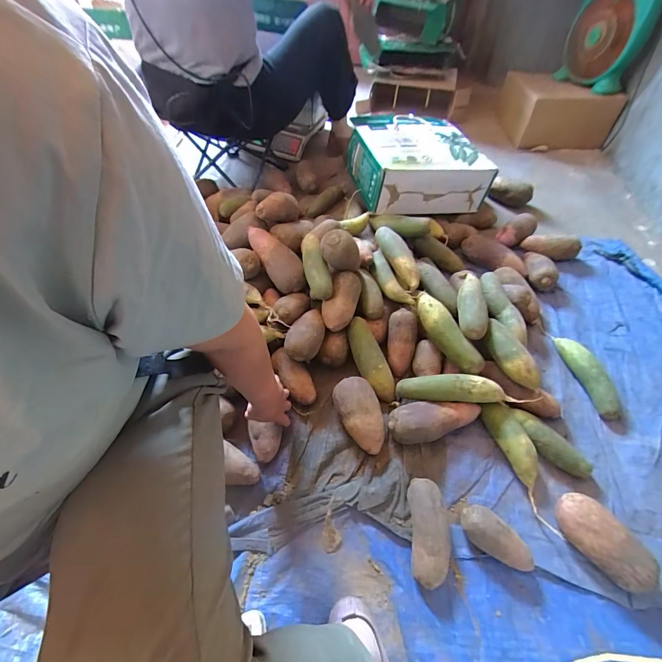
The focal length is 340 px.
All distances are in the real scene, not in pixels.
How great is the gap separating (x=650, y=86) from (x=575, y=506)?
1.339 meters

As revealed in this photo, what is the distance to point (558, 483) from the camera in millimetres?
637

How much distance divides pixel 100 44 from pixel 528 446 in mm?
742

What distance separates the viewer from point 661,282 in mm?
887

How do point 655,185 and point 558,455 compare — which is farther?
point 655,185

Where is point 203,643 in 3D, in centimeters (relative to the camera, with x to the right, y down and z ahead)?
(-7.5, 18.3, 19.9)

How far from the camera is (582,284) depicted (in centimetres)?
92.2

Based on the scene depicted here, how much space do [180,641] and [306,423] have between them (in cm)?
52.1

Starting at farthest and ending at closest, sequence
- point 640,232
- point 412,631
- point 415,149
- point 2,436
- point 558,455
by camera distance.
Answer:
point 640,232, point 415,149, point 558,455, point 412,631, point 2,436

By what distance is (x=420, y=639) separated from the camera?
1.703 feet

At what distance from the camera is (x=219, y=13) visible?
76.6cm

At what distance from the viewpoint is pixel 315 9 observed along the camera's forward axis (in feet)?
2.674

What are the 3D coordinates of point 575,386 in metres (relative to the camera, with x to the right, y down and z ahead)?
(0.541, 0.123, 0.749)

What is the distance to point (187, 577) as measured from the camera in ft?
0.729

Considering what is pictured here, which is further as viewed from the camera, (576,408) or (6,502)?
(576,408)

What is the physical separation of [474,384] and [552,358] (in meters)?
0.279

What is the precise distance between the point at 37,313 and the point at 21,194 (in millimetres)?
52

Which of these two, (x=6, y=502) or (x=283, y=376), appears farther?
(x=283, y=376)

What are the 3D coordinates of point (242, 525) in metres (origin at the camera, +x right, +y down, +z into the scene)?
(-0.156, 0.343, 0.597)

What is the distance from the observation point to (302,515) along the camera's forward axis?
61.0 cm

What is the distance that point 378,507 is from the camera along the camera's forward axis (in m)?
0.616

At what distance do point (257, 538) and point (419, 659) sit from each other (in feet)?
0.990

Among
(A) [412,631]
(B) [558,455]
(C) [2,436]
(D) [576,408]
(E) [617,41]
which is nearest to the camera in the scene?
(C) [2,436]
